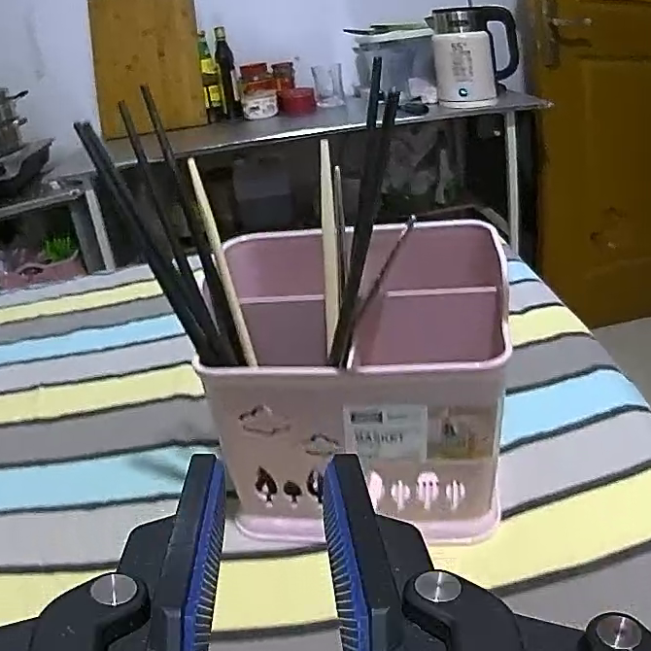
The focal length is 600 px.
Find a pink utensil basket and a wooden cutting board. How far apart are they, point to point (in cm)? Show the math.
Pink utensil basket: at (416, 401), depth: about 25.4 cm
Wooden cutting board: at (140, 28), depth: about 151.2 cm
Gap across the image: about 95.9 cm
Depth gap = 151.2 - 25.4 = 125.8 cm
Total distance = sqrt(gap across the image^2 + depth gap^2) = sqrt(95.9^2 + 125.8^2) = 158.2 cm
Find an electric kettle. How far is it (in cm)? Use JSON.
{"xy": [469, 77], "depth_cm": 122.0}
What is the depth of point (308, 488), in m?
0.298
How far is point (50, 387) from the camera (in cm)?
49.8
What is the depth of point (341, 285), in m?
0.285
